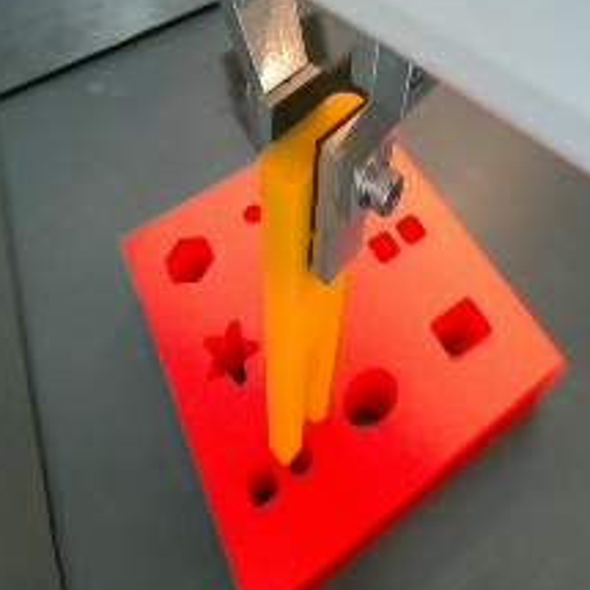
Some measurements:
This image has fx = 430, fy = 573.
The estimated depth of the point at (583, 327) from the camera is 34.5 centimeters.
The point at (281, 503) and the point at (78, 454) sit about 16.5 centimeters from each other.
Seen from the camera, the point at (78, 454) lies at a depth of 30.8 centimeters.
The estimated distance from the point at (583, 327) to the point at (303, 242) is 31.3 centimeters.
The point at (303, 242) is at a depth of 13.3 centimeters.
